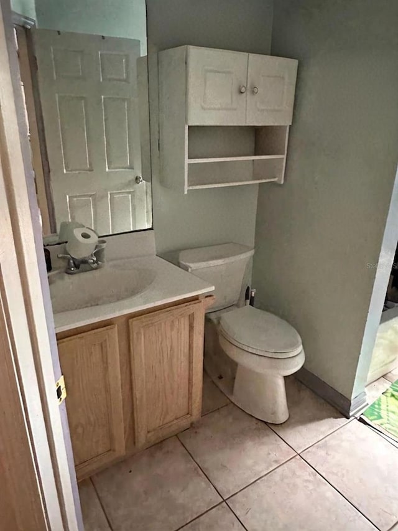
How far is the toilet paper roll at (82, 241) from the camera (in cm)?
160.3
